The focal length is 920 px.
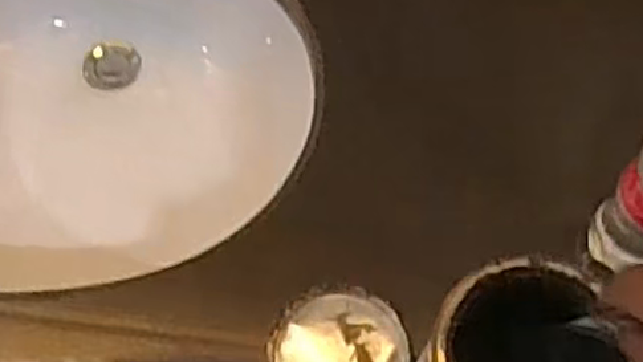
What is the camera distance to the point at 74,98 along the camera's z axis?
901 mm

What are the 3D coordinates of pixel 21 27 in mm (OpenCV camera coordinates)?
(-290, -150, 906)

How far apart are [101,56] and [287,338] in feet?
1.38

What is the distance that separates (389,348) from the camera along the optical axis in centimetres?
60.9

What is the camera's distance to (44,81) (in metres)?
0.90

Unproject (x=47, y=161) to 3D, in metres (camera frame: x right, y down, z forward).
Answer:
(-0.252, -0.019, 0.867)

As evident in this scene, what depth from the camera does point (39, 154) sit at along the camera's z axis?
0.87 meters

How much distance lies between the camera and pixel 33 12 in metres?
0.91

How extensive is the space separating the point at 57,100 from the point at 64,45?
5.6cm

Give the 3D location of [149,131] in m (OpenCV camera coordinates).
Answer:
(-0.166, -0.048, 0.904)

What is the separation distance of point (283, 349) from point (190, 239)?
0.735 feet

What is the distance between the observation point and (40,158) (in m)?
0.87

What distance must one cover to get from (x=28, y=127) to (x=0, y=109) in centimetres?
3.0

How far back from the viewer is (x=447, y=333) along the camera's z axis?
48.4cm

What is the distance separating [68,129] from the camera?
2.915 ft

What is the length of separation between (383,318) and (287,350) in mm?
66

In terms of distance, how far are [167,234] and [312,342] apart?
0.24 metres

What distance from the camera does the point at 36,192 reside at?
85.1cm
